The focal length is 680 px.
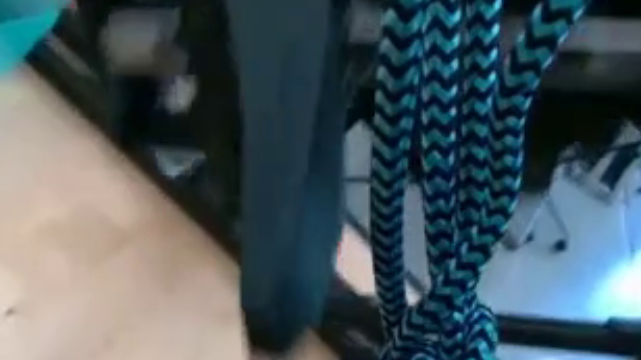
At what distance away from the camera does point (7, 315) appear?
1.349 ft

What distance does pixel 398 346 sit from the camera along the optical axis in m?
0.094

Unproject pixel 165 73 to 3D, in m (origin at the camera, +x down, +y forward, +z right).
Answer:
(-0.021, 0.143, -0.032)

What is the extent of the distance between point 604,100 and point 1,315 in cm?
38.4

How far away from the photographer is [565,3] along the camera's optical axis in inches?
3.44

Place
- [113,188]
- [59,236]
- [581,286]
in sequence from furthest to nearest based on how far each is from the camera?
[581,286] → [113,188] → [59,236]

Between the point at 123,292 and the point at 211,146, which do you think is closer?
the point at 211,146

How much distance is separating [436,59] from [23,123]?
19.83 inches

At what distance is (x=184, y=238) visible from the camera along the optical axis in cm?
56.3

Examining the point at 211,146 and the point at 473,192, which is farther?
the point at 211,146

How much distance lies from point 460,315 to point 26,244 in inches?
16.69

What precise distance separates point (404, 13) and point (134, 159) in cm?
52.5

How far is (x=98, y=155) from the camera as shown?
1.851 feet

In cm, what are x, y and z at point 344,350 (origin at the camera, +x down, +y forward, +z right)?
(15.3, 59.2, 2.2)

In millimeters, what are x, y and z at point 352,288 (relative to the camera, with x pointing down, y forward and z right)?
(106, 651, 32)

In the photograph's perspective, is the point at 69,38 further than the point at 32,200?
Yes

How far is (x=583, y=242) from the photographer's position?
356.7 cm

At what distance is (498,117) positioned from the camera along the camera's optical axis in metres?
0.091

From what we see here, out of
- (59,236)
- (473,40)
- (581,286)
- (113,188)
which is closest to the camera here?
(473,40)

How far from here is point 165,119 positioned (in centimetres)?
14.7

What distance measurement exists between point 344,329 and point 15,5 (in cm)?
37.6

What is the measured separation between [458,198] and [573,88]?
55 mm

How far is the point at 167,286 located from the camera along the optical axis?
0.515 m
